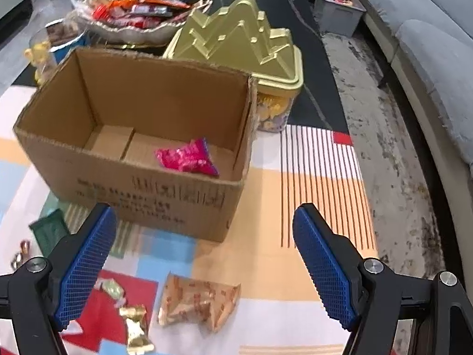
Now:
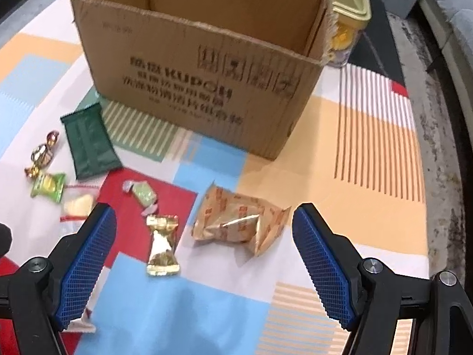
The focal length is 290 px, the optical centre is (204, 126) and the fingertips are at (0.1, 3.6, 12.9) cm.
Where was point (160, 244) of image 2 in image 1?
[134, 330]
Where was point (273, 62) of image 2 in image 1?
[197, 186]
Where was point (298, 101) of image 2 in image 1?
[228, 207]
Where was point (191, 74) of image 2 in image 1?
[131, 193]
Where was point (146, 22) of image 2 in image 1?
[83, 158]
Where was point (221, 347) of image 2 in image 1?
out of view
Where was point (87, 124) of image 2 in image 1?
[52, 229]
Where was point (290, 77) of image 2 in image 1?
[215, 195]
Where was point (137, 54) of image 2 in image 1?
[82, 177]
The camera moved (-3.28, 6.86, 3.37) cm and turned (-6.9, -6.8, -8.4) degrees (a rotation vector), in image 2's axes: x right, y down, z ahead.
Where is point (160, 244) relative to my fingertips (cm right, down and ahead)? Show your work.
Same point in image 1: (134, 330)
Lens distortion: too large to triangulate
Depth ≈ 24.9 cm
Right of the camera ≈ -4.1 cm
Down from the camera ≈ 10.8 cm
From the fingertips = (right, down, depth) - fingertips = (-4.1, 10.8, 24.9) - (0.1, 3.6, 12.9) = (-4.2, 7.2, 12.0) cm
Between the fingers? no
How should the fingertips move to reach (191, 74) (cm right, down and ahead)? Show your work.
Same point in image 1: (131, 193)
Lens distortion: small
With the camera's turn undone = (131, 193) rotated by (6.9, 6.8, 8.4) degrees = (162, 148)
Shift in y = 148 - 74 = 74 px
Pixels from centre = 148 - 126 = 22 px
Depth = (focal length * move down - pixels from centre * move ahead) / shift = (290 * 6.86 - 22 * 3.37) / 74 = (1989.4 - 74.14) / 74 = 1915.26 / 74 = 25.9 cm
Right of the camera = (x - centre x) * depth / focal length = (191 - 204) * 25.9 / 290 = -1.2 cm
Down from the camera = (y - centre y) * depth / focal length = (74 - 126) * 25.9 / 290 = -4.6 cm
From the fingertips = (right, down, depth) - fingertips = (-1.2, -4.6, 25.9) - (0.1, 3.6, 12.9) = (-1.3, -8.2, 13.0) cm
Between the fingers? no
